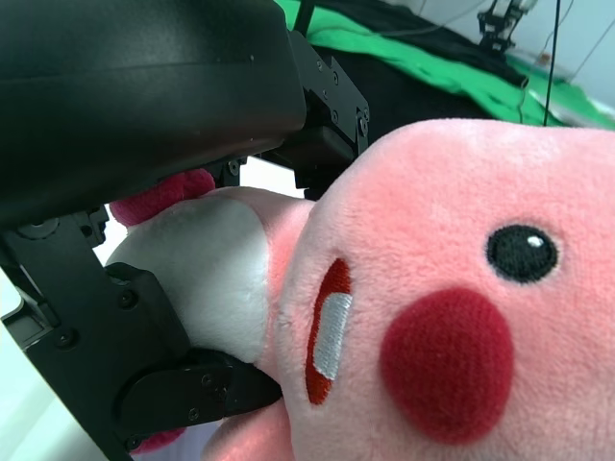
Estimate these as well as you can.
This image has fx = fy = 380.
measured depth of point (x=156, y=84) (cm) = 6.0
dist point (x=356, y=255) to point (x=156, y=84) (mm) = 45
